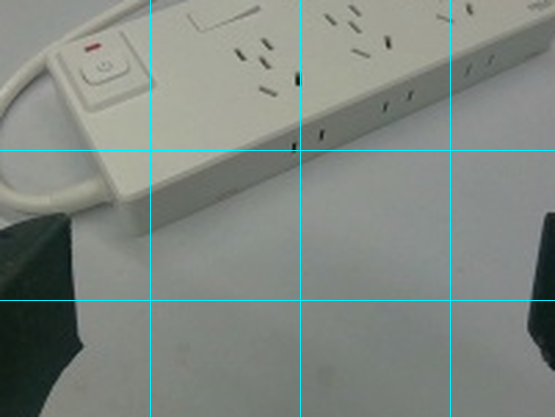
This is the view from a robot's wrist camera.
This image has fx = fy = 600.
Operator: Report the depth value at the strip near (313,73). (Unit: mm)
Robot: 239
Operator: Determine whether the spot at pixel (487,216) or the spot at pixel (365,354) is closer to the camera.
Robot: spot at pixel (365,354)
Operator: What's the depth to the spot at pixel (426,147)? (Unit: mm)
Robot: 253
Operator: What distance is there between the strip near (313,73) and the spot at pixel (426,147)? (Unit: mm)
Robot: 57
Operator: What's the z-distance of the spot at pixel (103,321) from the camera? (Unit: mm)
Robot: 204
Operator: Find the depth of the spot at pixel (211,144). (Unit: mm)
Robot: 217
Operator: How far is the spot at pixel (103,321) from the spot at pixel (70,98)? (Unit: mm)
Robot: 87
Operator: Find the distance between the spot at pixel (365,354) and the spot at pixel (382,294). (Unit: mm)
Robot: 24
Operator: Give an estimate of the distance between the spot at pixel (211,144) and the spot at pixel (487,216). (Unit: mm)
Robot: 110
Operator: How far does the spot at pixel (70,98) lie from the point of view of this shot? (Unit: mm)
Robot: 228
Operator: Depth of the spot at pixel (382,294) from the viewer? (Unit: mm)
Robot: 215
